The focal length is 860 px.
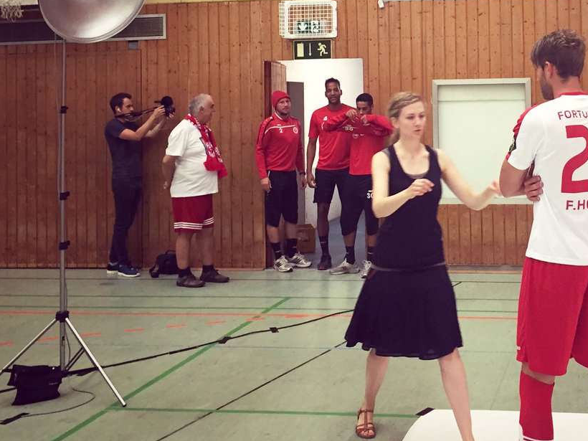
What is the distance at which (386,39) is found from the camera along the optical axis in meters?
9.50

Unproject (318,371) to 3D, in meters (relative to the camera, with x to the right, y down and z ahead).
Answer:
(0.15, 0.96, 5.50)

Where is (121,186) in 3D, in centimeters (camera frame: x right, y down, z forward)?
(-192, -39, 970)

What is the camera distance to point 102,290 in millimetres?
8799

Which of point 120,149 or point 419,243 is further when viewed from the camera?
point 120,149

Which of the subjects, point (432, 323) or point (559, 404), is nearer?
point (432, 323)

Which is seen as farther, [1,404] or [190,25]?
[190,25]

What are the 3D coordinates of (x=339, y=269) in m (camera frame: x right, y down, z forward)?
(0.50, 0.54, 9.32)

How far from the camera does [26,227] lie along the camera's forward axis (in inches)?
418

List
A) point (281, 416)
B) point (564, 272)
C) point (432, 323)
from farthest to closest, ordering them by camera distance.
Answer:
point (281, 416), point (432, 323), point (564, 272)

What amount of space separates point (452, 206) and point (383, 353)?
18.6ft

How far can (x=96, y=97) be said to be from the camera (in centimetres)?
1021

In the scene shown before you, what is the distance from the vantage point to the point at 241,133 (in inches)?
389

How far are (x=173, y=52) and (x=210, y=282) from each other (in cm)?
281

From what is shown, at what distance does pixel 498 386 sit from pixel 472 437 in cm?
126

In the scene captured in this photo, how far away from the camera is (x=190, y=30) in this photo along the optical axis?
32.7 feet

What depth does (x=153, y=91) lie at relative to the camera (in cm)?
1010

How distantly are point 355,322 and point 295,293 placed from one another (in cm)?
417

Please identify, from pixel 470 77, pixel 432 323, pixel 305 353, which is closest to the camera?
pixel 432 323

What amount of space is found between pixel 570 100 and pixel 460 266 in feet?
21.6

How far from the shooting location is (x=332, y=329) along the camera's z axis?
6.65 m

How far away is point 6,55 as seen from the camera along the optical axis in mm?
10500

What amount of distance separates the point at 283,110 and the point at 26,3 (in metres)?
3.16
